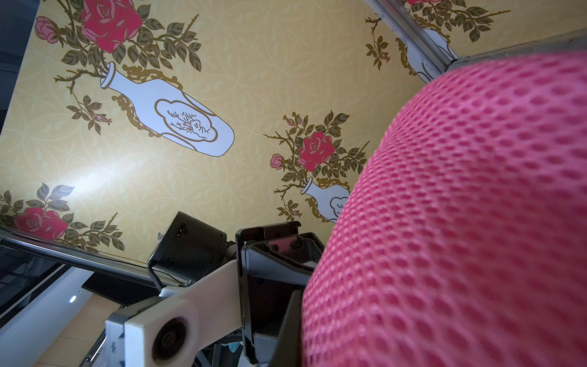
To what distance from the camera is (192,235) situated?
214 millimetres

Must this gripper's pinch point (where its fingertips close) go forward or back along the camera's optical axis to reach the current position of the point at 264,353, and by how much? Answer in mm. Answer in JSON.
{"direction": "back", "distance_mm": 34}

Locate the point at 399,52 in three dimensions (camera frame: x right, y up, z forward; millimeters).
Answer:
(316, 394, 658)

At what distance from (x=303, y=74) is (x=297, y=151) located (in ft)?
0.695

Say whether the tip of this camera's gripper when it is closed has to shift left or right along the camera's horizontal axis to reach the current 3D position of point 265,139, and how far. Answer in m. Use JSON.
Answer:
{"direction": "left", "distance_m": 0.104}

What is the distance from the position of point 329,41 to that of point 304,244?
61.4 centimetres

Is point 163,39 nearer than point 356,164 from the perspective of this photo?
Yes

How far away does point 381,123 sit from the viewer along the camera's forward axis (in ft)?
2.331

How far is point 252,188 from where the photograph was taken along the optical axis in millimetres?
662

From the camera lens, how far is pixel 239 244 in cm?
17.7

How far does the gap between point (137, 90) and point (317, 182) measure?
55.6 centimetres

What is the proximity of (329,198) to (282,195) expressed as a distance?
0.170 meters

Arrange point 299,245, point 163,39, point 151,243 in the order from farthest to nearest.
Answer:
point 151,243, point 163,39, point 299,245

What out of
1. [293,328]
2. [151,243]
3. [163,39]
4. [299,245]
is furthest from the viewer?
[151,243]

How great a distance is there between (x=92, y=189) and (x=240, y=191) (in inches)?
15.68

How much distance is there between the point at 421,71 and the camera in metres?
0.689

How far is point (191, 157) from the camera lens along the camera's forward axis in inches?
23.71

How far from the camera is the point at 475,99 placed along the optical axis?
0.061m

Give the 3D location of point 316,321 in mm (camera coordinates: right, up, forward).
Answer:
(5, -42, 67)

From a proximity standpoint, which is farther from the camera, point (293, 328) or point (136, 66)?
point (136, 66)

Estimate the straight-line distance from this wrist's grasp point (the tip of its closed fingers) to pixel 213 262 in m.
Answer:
0.158

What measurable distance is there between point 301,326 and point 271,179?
1.991ft

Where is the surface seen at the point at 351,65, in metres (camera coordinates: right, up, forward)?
(0.159, 0.341, 0.636)

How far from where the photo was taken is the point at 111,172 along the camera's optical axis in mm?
571

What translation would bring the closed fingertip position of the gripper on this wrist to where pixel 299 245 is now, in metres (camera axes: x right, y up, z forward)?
(-0.001, 0.001, 0.085)

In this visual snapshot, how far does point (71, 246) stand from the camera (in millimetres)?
599

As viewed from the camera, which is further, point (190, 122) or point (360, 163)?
point (360, 163)
